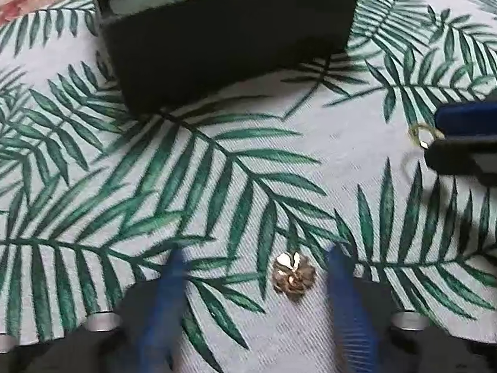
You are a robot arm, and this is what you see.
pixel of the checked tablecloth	no checked tablecloth visible
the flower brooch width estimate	16 mm
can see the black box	yes
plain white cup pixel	no plain white cup in view
